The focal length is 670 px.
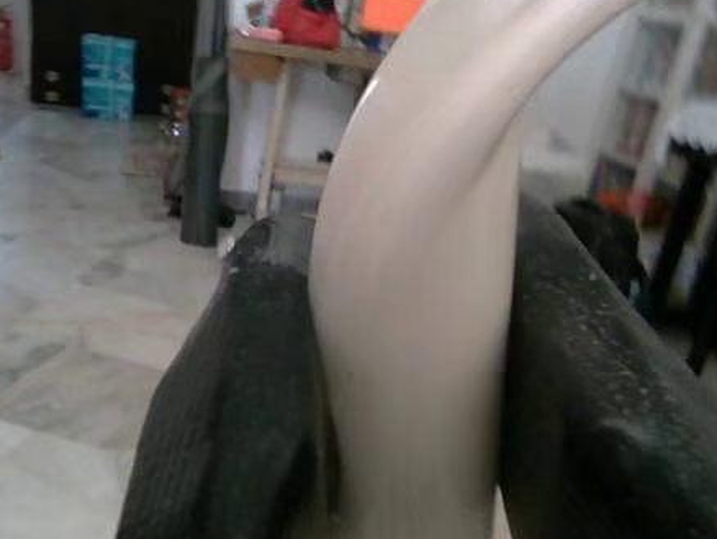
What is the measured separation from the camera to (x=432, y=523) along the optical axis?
0.250ft

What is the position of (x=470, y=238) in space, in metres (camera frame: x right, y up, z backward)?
(0.010, 0.003, -0.061)

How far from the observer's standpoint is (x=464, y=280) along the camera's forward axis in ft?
0.21

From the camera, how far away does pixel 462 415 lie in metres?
0.07

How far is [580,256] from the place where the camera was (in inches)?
3.12

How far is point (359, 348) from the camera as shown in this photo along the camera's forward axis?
66 mm

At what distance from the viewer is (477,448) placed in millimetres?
72

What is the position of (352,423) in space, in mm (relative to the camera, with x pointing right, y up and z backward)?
(-1, -16, -70)

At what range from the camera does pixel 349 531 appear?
0.08 meters

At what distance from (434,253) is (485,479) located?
0.096ft

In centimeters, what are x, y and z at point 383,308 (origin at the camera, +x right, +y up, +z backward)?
(0.2, -0.4, -6.3)

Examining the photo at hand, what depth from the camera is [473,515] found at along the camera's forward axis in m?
0.08

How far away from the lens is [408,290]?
0.06 metres
